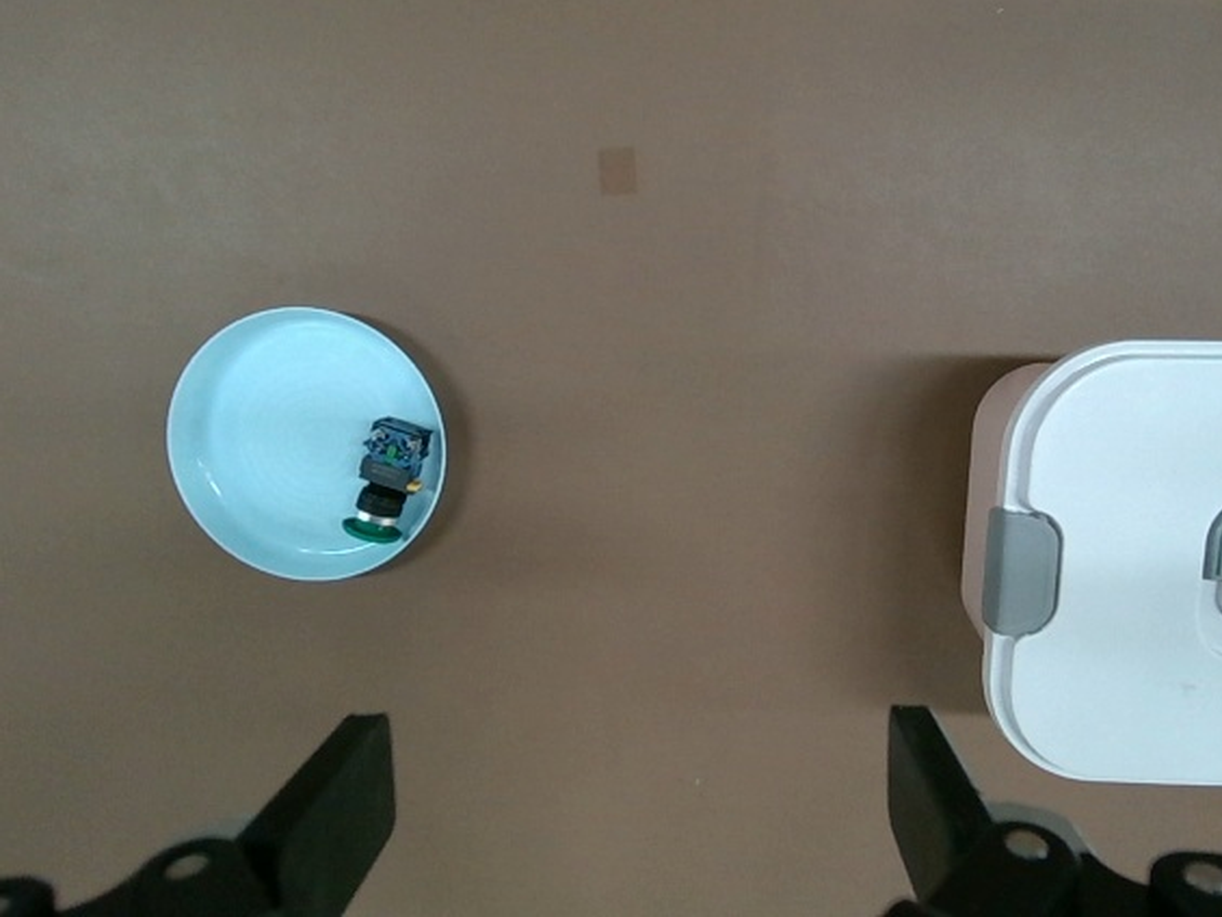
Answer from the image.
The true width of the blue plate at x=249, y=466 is 0.18m.
